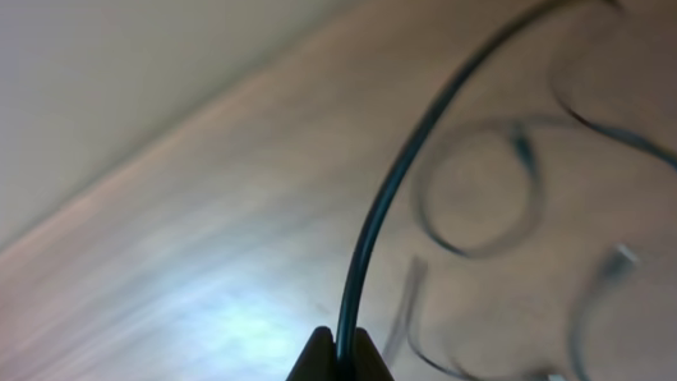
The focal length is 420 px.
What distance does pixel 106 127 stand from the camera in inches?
23.39

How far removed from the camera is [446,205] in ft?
1.404

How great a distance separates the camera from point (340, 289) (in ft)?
1.513

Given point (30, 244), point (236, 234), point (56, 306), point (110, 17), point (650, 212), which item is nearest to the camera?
point (650, 212)

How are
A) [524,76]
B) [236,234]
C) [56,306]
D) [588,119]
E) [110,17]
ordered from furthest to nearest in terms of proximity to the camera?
1. [56,306]
2. [236,234]
3. [110,17]
4. [524,76]
5. [588,119]

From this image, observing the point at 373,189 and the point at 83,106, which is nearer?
the point at 373,189

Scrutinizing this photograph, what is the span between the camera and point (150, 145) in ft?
2.106

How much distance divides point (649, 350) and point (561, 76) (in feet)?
0.842

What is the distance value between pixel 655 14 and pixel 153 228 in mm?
644

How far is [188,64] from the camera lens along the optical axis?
1.781 feet

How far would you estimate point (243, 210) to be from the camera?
0.540m

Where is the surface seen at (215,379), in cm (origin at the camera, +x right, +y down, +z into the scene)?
(-15.3, 23.4, 51.0)

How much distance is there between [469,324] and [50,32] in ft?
1.720

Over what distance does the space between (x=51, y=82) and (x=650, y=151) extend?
0.640 meters

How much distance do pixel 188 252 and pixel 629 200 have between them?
1.678 ft

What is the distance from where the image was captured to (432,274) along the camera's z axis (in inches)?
16.58

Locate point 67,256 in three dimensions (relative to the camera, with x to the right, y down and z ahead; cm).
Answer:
(-44.7, 10.8, 67.9)

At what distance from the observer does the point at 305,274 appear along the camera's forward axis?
1.585 ft

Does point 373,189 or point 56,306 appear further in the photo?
point 56,306

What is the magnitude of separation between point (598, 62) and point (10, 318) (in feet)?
3.088

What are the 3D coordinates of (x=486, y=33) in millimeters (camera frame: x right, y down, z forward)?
(159, -169, 445)

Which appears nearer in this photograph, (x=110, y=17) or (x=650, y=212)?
(x=650, y=212)

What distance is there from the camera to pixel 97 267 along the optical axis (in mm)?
641
